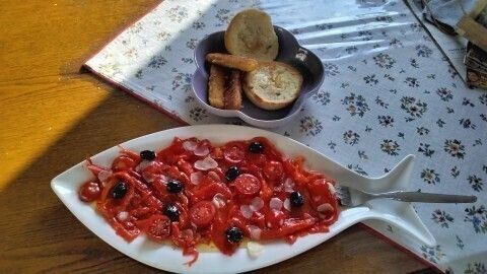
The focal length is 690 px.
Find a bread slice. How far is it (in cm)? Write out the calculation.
Pixel: (273, 85)
Edges: (244, 88), (301, 82)
Size in the image = sqrt((301 - 244)^2 + (88 - 82)^2) = 57 px
Real size: about 8.6 cm
Depth = focal length * real size / size in the image = 690 * 8.6 / 57 = 104.1 cm
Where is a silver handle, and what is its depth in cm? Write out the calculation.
Pixel: (426, 197)
Edges: (373, 195), (476, 199)
Size in the image = sqrt((476 - 373)^2 + (199 - 195)^2) = 103 px
Real size: about 13.4 cm
Depth = focal length * real size / size in the image = 690 * 13.4 / 103 = 89.8 cm
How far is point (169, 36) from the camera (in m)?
1.15
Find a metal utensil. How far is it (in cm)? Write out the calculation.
Pixel: (399, 196)
Edges: (337, 195), (476, 199)
Size in the image = sqrt((476 - 337)^2 + (199 - 195)^2) = 139 px
Real size: about 18.4 cm
Depth = focal length * real size / size in the image = 690 * 18.4 / 139 = 91.3 cm
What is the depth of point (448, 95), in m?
1.09
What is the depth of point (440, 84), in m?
1.11
